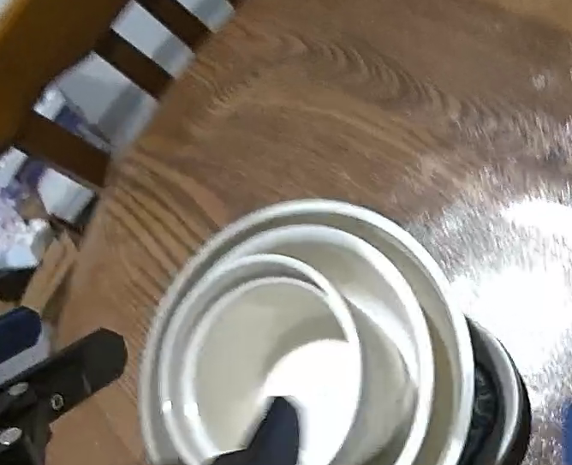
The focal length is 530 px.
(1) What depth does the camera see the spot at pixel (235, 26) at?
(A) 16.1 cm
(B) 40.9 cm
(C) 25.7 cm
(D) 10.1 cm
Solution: B
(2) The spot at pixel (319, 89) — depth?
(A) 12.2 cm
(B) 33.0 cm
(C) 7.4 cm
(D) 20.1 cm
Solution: B
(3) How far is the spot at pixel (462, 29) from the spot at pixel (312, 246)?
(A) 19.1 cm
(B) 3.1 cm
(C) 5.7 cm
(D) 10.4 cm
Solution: A
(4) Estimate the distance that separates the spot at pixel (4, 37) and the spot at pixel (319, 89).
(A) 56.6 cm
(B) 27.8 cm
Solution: B
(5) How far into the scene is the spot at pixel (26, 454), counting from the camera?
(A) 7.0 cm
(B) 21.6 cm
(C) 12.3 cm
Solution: C
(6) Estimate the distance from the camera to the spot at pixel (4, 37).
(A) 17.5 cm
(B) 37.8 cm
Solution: B
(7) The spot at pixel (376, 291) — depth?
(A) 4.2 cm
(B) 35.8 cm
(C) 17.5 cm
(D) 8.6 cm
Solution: C
